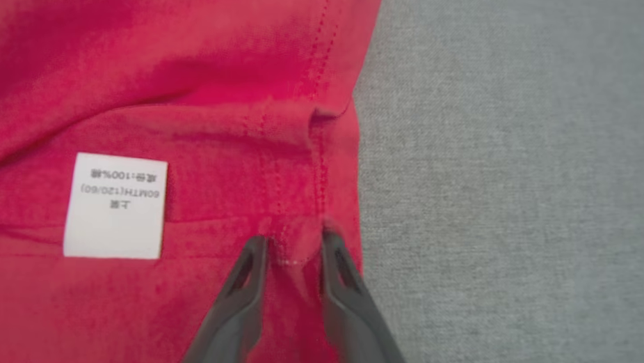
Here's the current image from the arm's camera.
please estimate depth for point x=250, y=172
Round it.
11 cm
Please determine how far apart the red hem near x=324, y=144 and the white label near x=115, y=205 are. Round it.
7 cm
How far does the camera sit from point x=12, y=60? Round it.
9 cm
